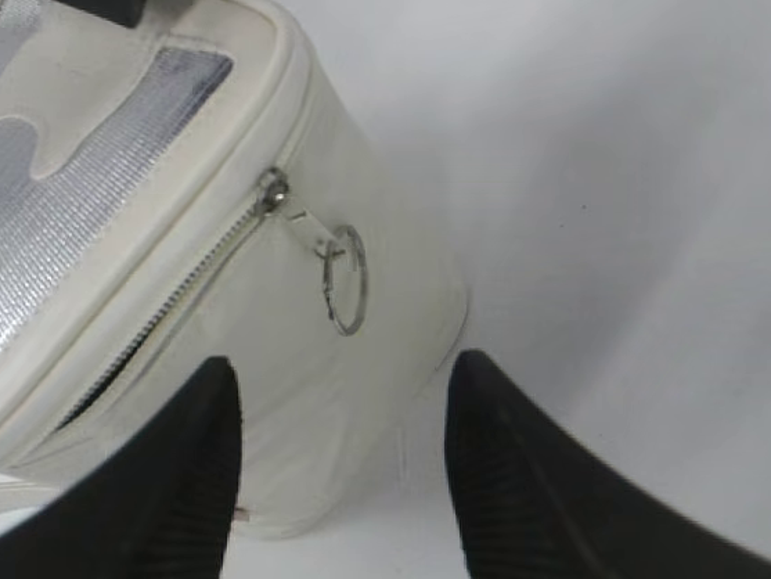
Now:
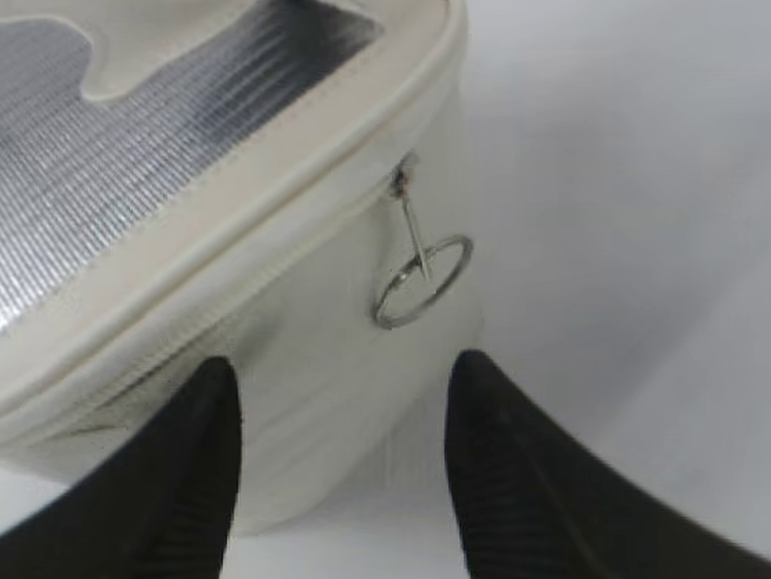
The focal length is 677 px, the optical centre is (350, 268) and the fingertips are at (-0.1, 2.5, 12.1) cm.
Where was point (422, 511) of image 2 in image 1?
[438, 505]
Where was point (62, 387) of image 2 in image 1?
[28, 406]
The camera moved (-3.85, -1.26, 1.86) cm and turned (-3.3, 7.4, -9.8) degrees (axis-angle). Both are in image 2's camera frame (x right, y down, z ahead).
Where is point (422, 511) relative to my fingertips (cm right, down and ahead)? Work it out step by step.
Same point in image 1: (438, 505)
Lens distortion: small
Corrected for the turn = (438, 505) rotated by (3.3, -7.4, 9.8) degrees = (312, 465)
Parallax in x = 312 - 422 = -110 px
Pixels from centre = 312 - 350 = -38 px
Depth = (focal length * move right - pixels from centre * move ahead) / parallax = (677 * (-3.85) - (-38) * 1.86) / (-110) = (-2606.45 - (-70.68)) / (-110) = -2535.77 / (-110) = 23.1 cm
Right of the camera = (x - centre x) * depth / focal length = (422 - 350) * 23.1 / 677 = 2.5 cm
Down from the camera = (y - centre y) * depth / focal length = (511 - 268) * 23.1 / 677 = 8.3 cm
From the fingertips = (right, down, depth) - fingertips = (2.5, 8.3, 23.1) - (-0.1, 2.5, 12.1) = (2.6, 5.8, 11.0) cm
Would the fingertips close on that exact spot? no
